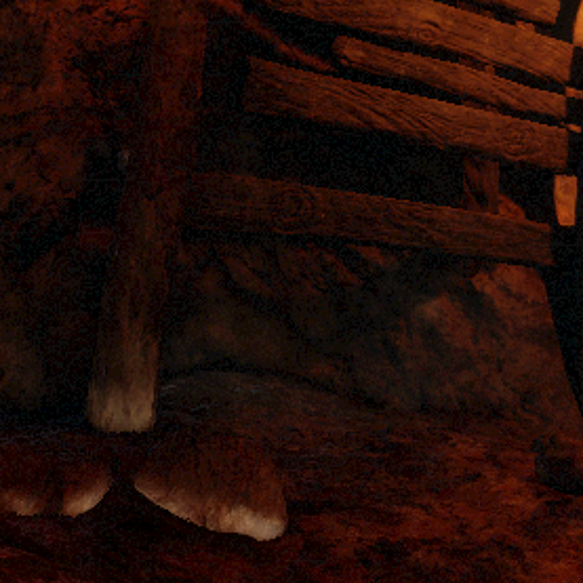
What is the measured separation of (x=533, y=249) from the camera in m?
3.76

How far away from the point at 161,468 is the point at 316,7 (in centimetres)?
208

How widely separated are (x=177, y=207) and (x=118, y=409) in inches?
31.0

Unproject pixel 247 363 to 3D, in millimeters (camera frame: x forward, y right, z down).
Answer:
(3701, -245, 349)

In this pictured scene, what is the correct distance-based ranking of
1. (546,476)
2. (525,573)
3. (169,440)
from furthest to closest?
(546,476)
(169,440)
(525,573)

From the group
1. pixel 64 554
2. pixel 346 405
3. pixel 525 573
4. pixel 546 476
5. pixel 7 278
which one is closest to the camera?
pixel 64 554

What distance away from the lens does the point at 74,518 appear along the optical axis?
1823mm

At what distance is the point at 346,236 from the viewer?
3.20 meters

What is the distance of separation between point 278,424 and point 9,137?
1.71 meters

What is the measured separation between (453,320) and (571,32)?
2.07 m

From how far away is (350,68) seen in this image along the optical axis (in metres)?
3.10

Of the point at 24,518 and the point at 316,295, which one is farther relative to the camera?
the point at 316,295

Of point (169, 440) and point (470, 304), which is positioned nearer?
point (169, 440)

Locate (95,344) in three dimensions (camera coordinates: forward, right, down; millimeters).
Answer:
(2727, -787, 191)

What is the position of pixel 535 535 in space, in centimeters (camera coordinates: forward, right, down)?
(215, 70, 68)

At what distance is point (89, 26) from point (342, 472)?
7.07 feet

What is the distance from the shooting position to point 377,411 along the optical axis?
12.1 feet

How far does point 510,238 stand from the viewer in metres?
3.67

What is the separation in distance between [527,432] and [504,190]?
4.26 feet

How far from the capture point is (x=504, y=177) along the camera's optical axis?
3868 millimetres

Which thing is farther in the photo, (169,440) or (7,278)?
(7,278)

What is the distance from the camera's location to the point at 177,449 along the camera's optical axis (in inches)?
84.5

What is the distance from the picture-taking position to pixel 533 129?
12.0 ft
